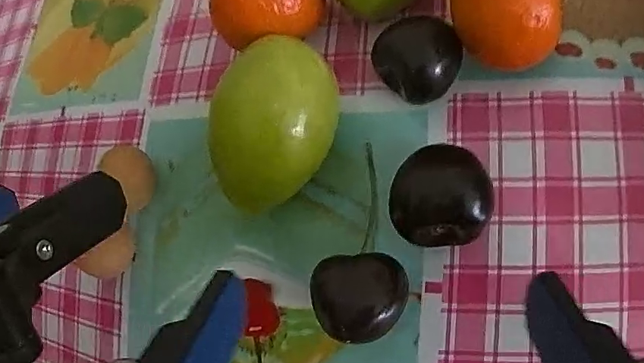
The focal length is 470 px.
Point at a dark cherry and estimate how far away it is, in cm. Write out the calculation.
Position in the image: (441, 198)
Opposite edges: (389, 195), (493, 195)
Size in the image = 493 - 389 = 104 px
Real size ≈ 2.8 cm
Depth = focal length · real size / size in the image = 470 · 2.8 / 104 = 12.7 cm
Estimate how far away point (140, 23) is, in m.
0.189
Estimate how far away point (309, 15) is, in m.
0.143
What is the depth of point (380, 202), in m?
0.144
